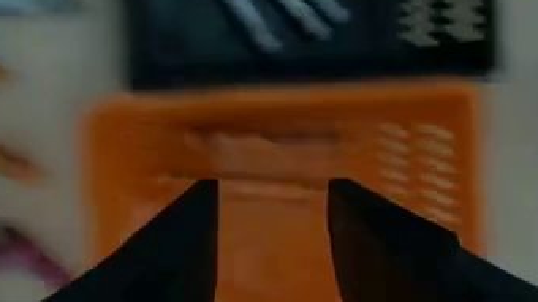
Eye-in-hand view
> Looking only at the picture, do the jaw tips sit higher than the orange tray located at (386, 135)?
no
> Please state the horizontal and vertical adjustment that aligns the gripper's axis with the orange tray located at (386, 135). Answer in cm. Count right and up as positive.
[6.1, -3.7]
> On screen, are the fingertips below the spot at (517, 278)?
no
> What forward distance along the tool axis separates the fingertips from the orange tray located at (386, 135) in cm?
13.1
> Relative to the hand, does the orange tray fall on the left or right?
right
